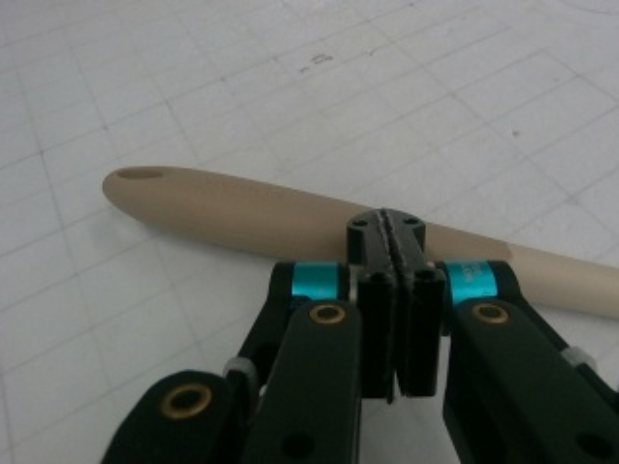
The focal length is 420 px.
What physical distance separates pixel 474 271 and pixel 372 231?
2.2 centimetres

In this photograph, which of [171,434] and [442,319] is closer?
[171,434]

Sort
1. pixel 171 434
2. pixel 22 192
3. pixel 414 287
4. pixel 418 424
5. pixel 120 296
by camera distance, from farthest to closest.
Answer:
pixel 22 192 → pixel 120 296 → pixel 418 424 → pixel 414 287 → pixel 171 434

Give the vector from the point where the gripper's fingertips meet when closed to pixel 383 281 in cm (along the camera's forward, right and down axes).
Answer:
(-3.8, -0.3, 0.2)

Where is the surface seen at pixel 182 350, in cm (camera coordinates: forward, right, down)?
(11.4, -3.3, 3.2)

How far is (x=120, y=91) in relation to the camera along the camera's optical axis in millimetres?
175

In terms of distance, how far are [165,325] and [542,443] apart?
0.099 meters

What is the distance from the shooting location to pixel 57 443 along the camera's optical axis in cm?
10.5

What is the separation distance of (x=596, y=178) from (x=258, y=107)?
12.1 centimetres

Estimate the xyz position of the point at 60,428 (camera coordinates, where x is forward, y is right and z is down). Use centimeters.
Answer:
(10.7, -6.1, 4.8)

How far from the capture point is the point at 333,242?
0.101m

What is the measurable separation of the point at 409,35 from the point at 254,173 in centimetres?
9.5

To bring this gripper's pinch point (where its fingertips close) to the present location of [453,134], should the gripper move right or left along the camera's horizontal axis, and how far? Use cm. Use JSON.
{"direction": "right", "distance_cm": 3.4}

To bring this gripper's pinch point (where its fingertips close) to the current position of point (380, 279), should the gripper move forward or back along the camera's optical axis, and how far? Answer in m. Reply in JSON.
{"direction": "back", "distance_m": 0.037}

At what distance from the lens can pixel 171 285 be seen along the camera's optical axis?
0.411ft

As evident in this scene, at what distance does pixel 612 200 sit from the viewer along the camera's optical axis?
12.5 centimetres

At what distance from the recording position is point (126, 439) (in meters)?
0.050

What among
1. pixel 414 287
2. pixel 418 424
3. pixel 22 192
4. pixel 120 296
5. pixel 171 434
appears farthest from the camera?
pixel 22 192

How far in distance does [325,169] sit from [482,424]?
98mm

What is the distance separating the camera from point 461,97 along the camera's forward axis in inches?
6.11

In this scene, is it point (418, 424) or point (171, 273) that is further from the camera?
point (171, 273)

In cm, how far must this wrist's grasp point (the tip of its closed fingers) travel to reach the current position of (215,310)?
4.6

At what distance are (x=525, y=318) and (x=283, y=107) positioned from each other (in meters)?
0.122

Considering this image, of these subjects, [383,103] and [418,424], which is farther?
[383,103]

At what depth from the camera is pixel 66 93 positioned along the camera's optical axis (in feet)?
0.581

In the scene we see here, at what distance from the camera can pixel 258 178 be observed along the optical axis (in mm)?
143

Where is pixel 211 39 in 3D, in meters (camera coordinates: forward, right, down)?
(0.188, -0.043, -0.085)
